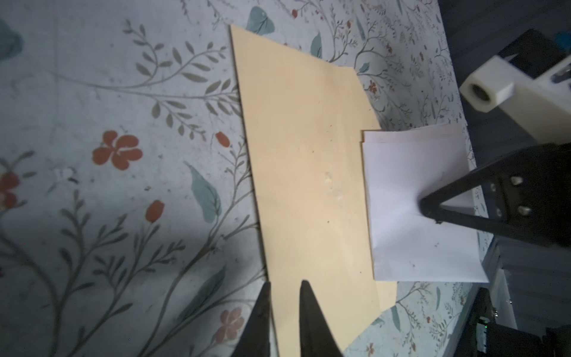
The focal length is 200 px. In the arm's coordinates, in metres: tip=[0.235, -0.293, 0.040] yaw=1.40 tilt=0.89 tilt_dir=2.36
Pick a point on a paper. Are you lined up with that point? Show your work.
Paper: at (306, 107)
Where the gripper would land if lowered vertically: (254, 282)
Gap right in the image ≈ 0.039 m
Gap up in the image ≈ 0.116 m
Image right, in the arm's axes = (cos(yaw), sin(yaw)) = (cos(1.40), sin(1.40)) = (0.170, 0.985)
Image up, in the arm's axes = (-sin(yaw), cos(yaw)) = (-0.985, 0.170)
Move = gap right · image right + gap up · image up = 0.039 · (0.170, 0.985) + 0.116 · (-0.985, 0.170) = (-0.108, 0.058) m
Goal = tip + move = (0.235, -0.293) + (-0.108, 0.058) = (0.127, -0.235) m
Distance to move = √((-0.108)² + 0.058²) = 0.123 m
Lined up (within 0.02 m)? 0.123 ≥ 0.02, so no
